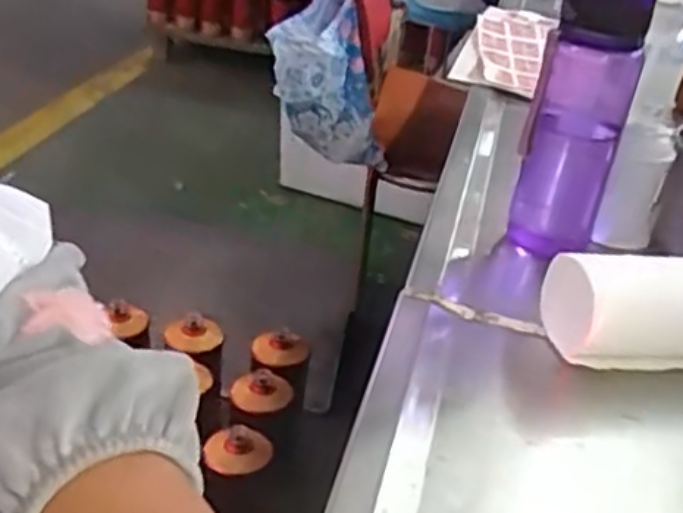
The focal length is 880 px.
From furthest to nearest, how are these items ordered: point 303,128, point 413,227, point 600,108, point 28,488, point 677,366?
1. point 413,227
2. point 303,128
3. point 600,108
4. point 677,366
5. point 28,488

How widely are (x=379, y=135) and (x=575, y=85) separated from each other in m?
0.858

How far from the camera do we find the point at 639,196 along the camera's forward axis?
74.7 cm

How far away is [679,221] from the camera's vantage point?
74.3 centimetres

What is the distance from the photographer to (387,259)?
205.4 centimetres

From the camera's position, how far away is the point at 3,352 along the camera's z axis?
1.017 ft

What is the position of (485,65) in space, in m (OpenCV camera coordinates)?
(0.187, -0.247, 1.160)

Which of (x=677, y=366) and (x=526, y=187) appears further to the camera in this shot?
(x=526, y=187)

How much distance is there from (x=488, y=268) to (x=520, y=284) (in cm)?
4.0

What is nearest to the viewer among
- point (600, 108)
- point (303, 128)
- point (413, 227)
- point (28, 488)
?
point (28, 488)

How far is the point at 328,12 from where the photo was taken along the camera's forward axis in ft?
4.813

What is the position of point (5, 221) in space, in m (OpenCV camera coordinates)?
(-0.127, -0.013, 0.329)

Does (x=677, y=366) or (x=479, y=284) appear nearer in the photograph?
(x=677, y=366)

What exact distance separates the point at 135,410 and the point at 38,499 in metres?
0.041

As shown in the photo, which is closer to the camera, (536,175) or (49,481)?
(49,481)

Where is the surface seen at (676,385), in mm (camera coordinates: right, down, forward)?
(228, 89, 601)

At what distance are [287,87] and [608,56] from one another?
83.7 centimetres

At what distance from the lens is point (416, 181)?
1614 millimetres

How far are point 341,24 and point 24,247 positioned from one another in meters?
1.200

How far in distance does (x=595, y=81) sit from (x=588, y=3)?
0.059 m

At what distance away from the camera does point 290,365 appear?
1.280 m

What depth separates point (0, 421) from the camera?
0.901 ft

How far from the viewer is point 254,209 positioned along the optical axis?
2538 millimetres
